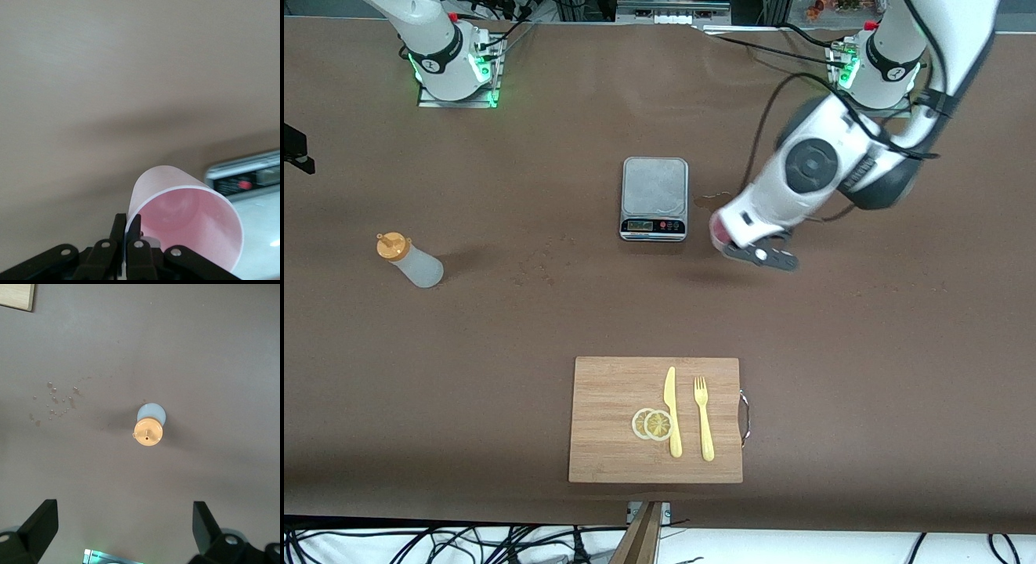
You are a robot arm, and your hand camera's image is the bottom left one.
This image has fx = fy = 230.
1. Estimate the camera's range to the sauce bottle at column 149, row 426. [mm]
424 mm.
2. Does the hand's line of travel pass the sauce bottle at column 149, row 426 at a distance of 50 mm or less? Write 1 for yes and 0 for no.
1
